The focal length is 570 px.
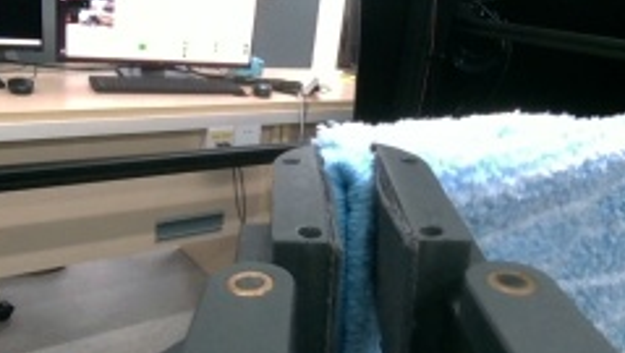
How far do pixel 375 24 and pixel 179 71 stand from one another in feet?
2.256

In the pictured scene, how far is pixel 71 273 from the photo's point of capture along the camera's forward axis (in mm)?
1980

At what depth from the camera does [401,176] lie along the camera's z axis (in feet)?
0.315

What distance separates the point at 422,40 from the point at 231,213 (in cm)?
73.5

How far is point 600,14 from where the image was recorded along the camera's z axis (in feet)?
4.062

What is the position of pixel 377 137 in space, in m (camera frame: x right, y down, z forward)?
(0.014, -0.008, 0.122)

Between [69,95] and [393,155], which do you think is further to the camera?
[69,95]

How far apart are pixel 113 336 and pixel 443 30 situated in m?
1.283

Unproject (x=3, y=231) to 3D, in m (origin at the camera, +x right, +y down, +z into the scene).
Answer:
(-0.730, 0.130, 1.307)

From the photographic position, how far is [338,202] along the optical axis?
10.3cm

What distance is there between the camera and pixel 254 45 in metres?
1.906

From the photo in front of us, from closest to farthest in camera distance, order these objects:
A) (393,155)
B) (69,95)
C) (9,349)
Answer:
1. (393,155)
2. (69,95)
3. (9,349)

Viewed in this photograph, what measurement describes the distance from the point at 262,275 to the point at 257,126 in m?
1.550

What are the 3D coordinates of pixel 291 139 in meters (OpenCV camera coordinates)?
(-0.065, -0.110, 1.701)

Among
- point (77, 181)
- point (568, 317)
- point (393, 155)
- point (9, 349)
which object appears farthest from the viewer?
point (9, 349)

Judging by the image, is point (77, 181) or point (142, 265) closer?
point (77, 181)

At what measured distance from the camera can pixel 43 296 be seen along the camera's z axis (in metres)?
1.823

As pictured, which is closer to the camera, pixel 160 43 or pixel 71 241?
pixel 71 241

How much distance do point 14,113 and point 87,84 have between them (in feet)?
1.157

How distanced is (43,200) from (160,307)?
0.663m

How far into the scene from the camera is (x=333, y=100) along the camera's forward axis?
1.767m

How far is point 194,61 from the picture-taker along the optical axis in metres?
1.791

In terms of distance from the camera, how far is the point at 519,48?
55.14 inches
